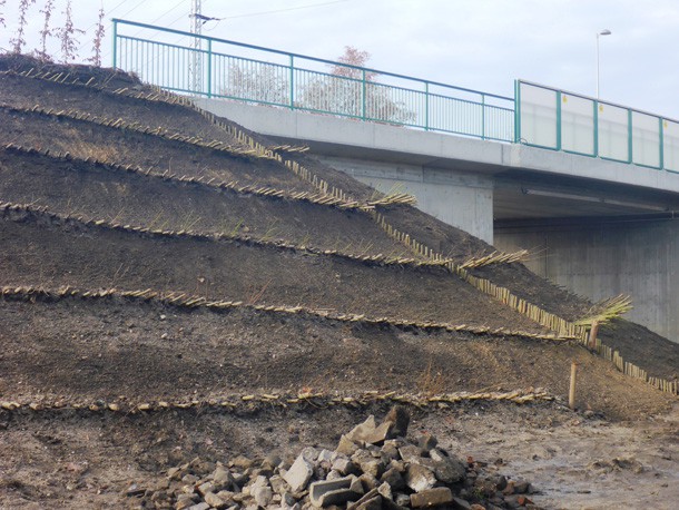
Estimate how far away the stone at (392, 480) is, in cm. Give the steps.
Edge pixels: (384, 472), (404, 486)
True span ≈ 19.6 cm
Apparent span = sqrt((404 - 384)^2 + (486 - 472)^2) = 24 px
Focal length ≈ 870 px
Distance from the camera = focal length * true span / apparent span = 870 * 19.6 / 24 = 710.5 cm
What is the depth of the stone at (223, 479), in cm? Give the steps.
Edge pixels: (223, 466), (223, 489)
True span ≈ 19.8 cm
Apparent span = 489 - 466 = 23 px
Distance from the camera = focal length * true span / apparent span = 870 * 19.8 / 23 = 749.0 cm
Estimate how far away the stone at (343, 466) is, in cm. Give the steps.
Edge pixels: (331, 467), (357, 467)
True span ≈ 21.6 cm
Apparent span = 357 - 331 = 26 px
Distance from the camera = focal length * true span / apparent span = 870 * 21.6 / 26 = 722.8 cm
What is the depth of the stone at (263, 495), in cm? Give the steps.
Edge pixels: (251, 495), (273, 495)
True span ≈ 17.5 cm
Apparent span = 273 - 251 = 22 px
Distance from the camera = focal length * true span / apparent span = 870 * 17.5 / 22 = 692.0 cm
